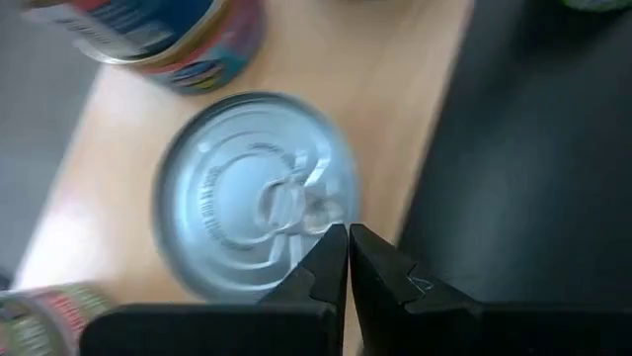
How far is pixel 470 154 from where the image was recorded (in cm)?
27.6

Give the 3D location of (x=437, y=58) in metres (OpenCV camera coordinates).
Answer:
(0.055, -0.057, 0.148)

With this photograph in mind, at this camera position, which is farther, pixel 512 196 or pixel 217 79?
pixel 512 196

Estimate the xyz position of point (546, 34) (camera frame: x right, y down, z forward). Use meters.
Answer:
(0.199, -0.128, 0.276)

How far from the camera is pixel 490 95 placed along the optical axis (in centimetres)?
27.9

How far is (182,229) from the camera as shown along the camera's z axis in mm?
130

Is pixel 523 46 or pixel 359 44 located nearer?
pixel 359 44

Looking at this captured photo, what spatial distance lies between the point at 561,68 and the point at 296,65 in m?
0.24

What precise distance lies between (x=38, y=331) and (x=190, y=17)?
0.456 ft

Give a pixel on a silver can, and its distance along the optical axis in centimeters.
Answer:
[255,206], 12.4 centimeters

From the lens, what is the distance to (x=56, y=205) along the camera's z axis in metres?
0.18

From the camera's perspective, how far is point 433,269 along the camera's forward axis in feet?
0.89

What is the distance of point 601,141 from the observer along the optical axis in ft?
0.84

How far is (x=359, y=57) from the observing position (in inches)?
6.15

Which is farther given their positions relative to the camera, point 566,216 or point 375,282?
point 566,216

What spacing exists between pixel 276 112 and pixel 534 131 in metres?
0.24

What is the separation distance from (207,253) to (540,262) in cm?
25.7

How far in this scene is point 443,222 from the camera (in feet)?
0.90
